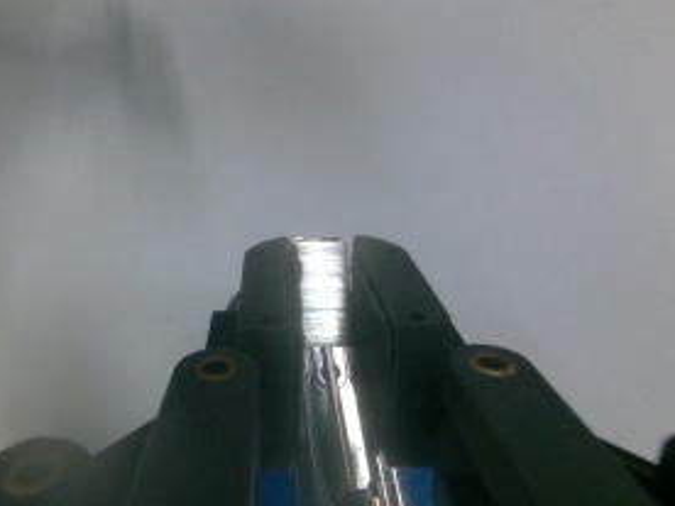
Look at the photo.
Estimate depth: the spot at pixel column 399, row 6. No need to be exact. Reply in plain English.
The spot at pixel column 399, row 6 sits about 11 inches away.
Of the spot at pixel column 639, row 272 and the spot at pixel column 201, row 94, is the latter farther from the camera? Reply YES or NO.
YES
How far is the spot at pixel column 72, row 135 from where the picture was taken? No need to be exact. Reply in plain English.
9 inches from the camera.
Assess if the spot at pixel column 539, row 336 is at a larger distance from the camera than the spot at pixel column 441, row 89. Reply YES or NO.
NO
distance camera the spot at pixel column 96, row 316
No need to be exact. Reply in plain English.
Looks like 7 inches.
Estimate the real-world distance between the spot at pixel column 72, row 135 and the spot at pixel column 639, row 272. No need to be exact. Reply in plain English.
I get 9 inches.
